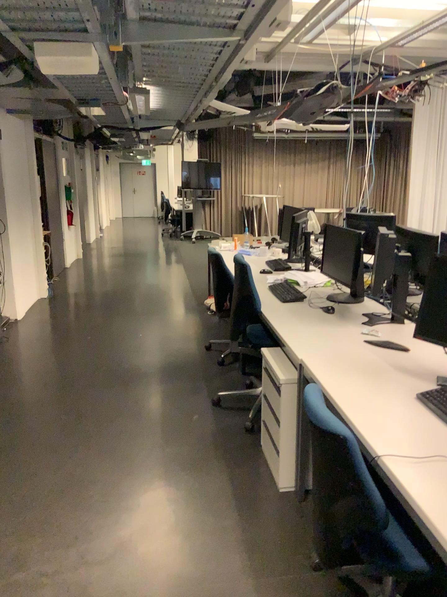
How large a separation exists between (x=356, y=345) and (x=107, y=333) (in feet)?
10.2

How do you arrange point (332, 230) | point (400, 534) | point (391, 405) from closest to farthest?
point (400, 534)
point (391, 405)
point (332, 230)

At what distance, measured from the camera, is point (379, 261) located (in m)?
2.91

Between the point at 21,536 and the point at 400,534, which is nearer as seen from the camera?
the point at 400,534

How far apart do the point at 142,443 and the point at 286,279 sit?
5.63 ft

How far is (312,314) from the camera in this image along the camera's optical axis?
9.66ft

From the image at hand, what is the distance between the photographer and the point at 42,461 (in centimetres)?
271

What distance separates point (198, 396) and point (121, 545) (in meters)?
1.50

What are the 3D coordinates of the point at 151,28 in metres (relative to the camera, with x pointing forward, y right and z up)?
(2.04, -0.29, 1.08)

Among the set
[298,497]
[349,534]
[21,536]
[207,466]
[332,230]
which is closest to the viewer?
[349,534]

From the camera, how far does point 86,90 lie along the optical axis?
333cm

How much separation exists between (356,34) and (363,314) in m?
1.80

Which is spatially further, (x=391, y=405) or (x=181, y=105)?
(x=181, y=105)

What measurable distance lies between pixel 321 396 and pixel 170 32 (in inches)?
63.5

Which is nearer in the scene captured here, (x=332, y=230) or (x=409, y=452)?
(x=409, y=452)

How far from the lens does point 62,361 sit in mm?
4191

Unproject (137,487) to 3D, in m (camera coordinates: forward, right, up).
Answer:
(2.50, -0.43, -0.99)

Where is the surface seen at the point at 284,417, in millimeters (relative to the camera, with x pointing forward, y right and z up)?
(2428, 302, -615)

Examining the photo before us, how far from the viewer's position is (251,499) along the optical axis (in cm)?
243

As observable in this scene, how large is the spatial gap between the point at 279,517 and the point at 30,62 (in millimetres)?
2364

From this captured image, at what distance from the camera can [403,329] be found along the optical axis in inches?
105

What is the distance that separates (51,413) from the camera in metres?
3.28

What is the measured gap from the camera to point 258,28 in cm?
203
